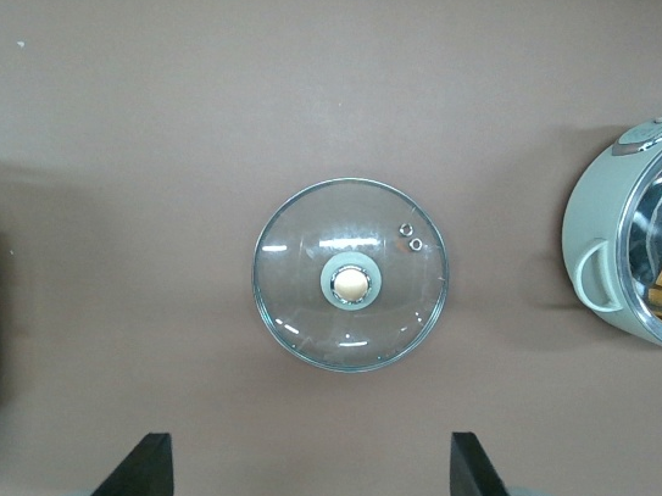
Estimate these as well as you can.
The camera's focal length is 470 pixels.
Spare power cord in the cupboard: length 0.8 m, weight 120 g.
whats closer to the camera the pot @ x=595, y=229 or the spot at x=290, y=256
The pot @ x=595, y=229
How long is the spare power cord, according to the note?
0.8 m
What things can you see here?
A round glass lid with a knob, part of a pale green pot-like container, and two dark gripper fingers at the bottom edge.
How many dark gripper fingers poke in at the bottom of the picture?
Two
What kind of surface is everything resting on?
It's a plain, smooth greyish-beige surface.
